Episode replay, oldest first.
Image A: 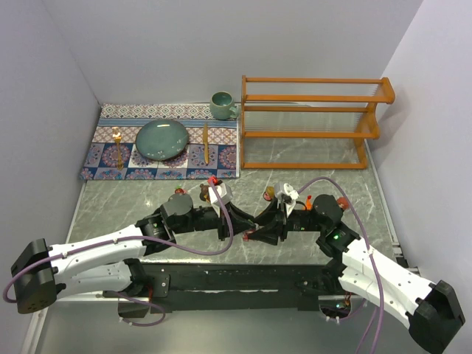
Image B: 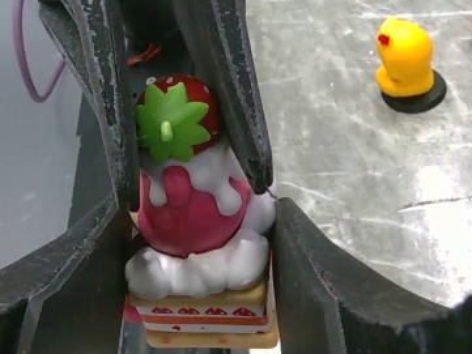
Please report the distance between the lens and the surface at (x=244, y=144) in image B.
About 4.3 in.
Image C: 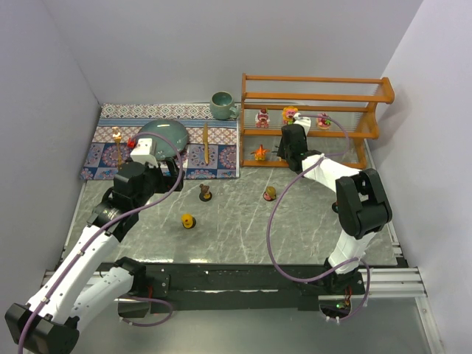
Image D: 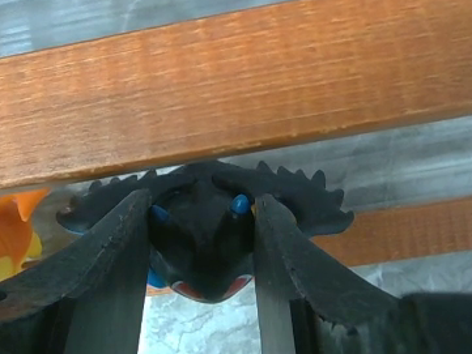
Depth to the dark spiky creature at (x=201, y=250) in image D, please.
About 6.0 in.
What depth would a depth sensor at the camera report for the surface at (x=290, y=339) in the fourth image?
About 2.6 in.
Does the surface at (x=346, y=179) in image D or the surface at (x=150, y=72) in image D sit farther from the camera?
The surface at (x=346, y=179) in image D.
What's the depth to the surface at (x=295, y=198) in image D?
About 6.6 in.
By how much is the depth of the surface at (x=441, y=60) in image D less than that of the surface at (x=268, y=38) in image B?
15.9 in.
